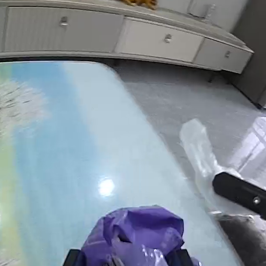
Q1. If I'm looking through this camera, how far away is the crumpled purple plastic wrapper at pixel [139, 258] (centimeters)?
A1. The depth is 9.7 centimeters.

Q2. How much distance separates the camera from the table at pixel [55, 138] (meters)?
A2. 0.290 meters from the camera.

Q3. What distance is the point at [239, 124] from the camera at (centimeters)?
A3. Around 161.1 centimeters.

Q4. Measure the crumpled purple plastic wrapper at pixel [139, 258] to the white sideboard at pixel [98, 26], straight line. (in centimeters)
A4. Just about 131.7 centimeters.

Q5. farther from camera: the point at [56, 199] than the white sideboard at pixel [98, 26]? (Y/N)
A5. N.

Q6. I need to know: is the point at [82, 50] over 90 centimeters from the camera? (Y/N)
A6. Y.

